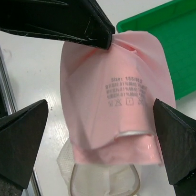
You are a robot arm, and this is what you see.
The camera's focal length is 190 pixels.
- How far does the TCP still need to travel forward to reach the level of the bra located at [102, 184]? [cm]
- 0.7 cm
